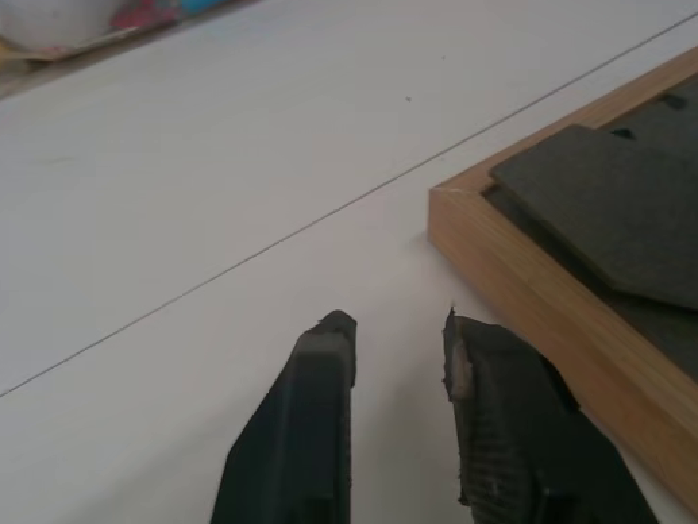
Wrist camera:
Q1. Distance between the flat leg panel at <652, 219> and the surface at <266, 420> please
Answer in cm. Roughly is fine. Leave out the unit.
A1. 10

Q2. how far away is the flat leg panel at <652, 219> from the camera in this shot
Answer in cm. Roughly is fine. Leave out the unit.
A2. 12

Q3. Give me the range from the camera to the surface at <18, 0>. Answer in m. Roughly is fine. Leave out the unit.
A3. 0.23

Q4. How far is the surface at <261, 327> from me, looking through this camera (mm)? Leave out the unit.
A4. 147

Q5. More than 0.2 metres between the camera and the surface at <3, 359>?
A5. No

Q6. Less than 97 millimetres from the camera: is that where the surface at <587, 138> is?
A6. No

